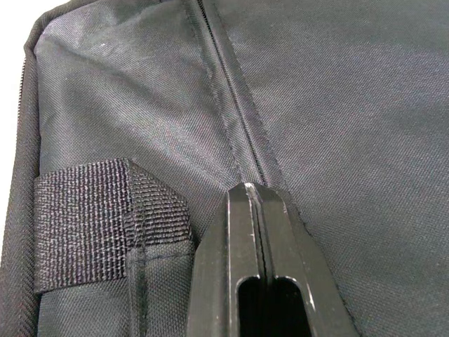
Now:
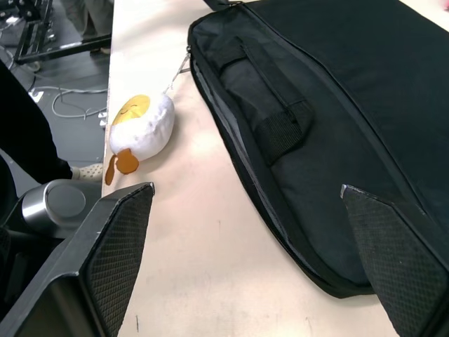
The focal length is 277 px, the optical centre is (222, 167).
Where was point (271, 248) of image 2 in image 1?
out of view
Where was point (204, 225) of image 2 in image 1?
out of view
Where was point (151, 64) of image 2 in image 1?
out of view
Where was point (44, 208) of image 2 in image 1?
out of view
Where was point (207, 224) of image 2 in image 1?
out of view
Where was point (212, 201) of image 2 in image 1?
out of view
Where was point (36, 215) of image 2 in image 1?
out of view
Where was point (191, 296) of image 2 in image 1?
out of view
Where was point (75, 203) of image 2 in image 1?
out of view
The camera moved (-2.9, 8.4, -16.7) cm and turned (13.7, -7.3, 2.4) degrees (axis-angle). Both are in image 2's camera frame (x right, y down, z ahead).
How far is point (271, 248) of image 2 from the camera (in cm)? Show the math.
Same point in image 1: out of view, so can't triangulate
Depth by eye ≈ 21.1 cm
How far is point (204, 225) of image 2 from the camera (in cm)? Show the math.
Same point in image 1: out of view, so can't triangulate
Depth by eye ≈ 22.7 cm
